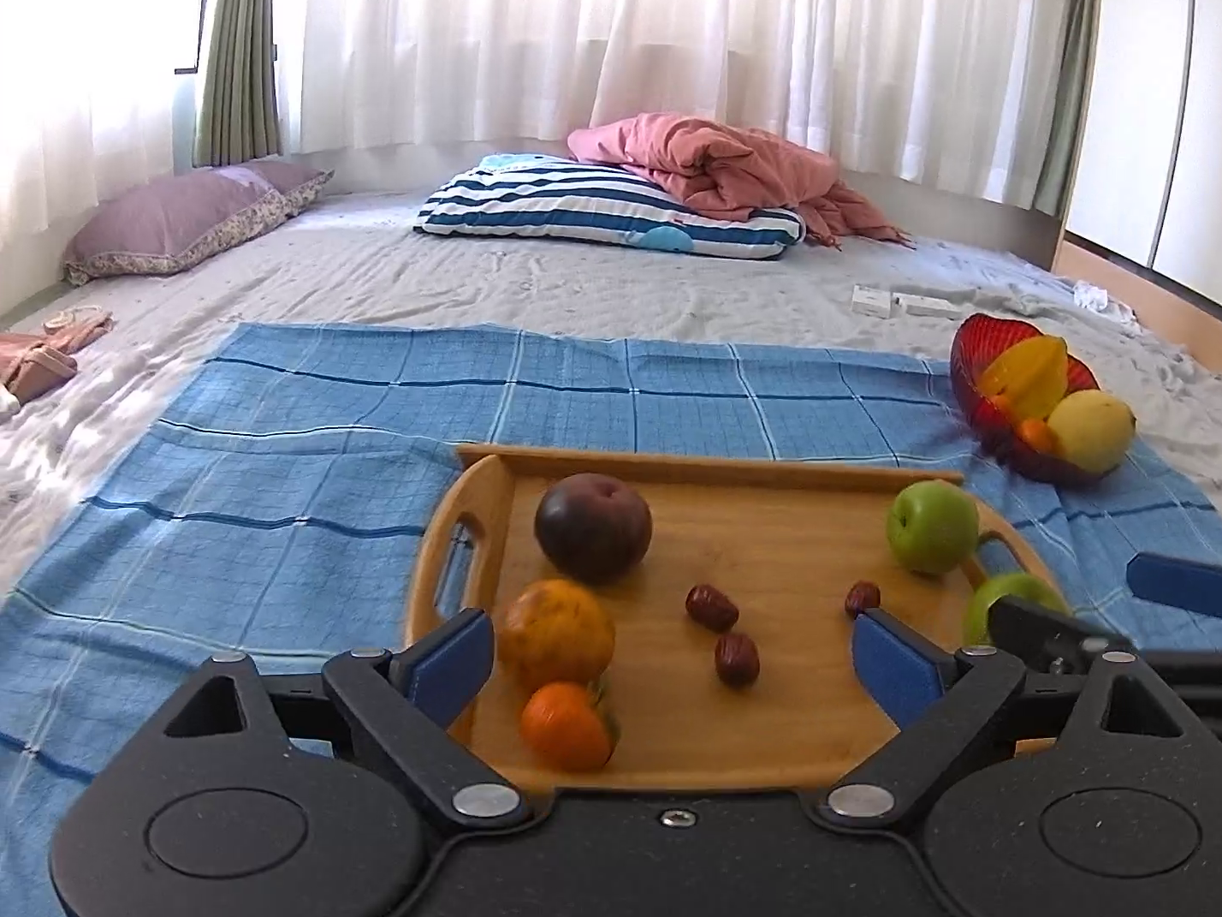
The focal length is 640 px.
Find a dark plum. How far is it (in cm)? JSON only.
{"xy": [593, 527], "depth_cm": 33.9}
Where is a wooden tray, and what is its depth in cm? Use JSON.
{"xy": [801, 538], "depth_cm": 41.1}
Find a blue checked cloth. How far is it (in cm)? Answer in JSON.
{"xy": [322, 453], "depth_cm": 42.5}
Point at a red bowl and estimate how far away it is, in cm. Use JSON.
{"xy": [981, 384], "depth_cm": 58.8}
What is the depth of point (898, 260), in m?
1.296
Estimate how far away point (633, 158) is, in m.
1.138
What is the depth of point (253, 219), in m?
1.081
